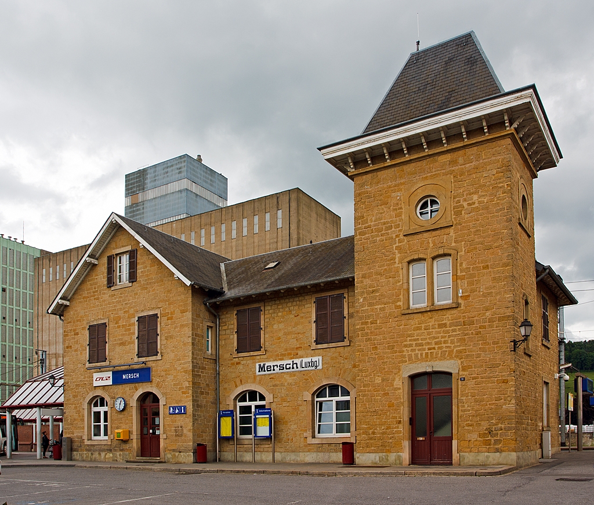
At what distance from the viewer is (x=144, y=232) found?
82.3ft

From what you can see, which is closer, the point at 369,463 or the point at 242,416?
the point at 369,463

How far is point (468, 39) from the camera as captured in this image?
20.5 meters

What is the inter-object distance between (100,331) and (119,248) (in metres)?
3.28

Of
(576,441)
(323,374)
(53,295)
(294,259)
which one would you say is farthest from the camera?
(53,295)

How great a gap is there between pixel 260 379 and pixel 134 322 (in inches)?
216

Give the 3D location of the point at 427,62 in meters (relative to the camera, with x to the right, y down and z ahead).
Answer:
(4.18, -6.11, 21.22)

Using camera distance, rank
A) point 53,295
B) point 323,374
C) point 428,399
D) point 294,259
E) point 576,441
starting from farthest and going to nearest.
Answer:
point 53,295
point 576,441
point 294,259
point 323,374
point 428,399

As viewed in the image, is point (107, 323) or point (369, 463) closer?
point (369, 463)

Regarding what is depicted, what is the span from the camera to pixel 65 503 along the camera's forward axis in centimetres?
1264

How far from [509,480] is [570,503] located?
3.42 metres

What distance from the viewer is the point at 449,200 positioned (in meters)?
18.3

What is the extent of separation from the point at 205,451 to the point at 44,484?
6.32 metres

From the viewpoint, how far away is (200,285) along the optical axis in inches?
908

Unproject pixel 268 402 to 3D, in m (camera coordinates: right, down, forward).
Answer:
(-0.96, 5.03, 22.14)

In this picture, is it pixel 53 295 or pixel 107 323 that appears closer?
pixel 107 323

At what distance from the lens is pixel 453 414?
1712 centimetres

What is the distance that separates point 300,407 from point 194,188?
58.0 metres

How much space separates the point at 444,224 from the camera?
1822 centimetres

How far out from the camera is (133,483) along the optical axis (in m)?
16.2

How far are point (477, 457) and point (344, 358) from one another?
217 inches

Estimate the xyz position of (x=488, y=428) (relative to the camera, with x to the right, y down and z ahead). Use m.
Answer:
(4.78, 4.38, 16.48)

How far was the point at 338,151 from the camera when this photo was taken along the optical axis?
20.0 metres
